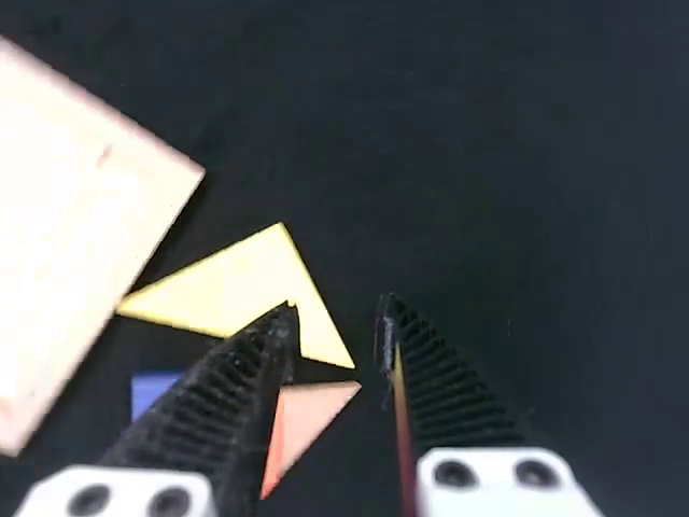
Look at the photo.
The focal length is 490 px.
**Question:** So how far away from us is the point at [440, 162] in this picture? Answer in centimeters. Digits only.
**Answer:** 22.7

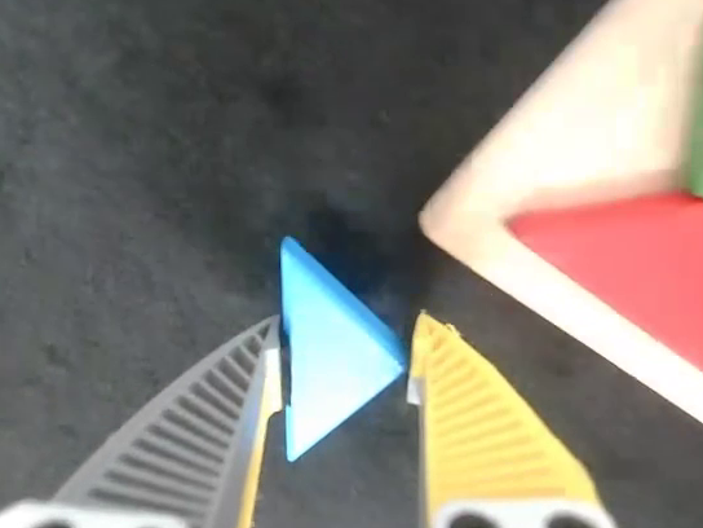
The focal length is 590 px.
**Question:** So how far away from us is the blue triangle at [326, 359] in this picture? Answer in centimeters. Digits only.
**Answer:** 11.7

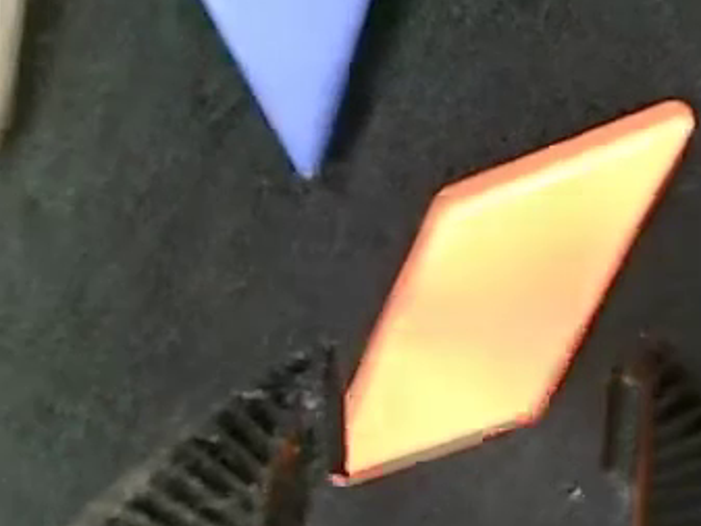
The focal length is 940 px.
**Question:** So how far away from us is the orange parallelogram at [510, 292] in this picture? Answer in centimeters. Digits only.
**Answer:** 13.4

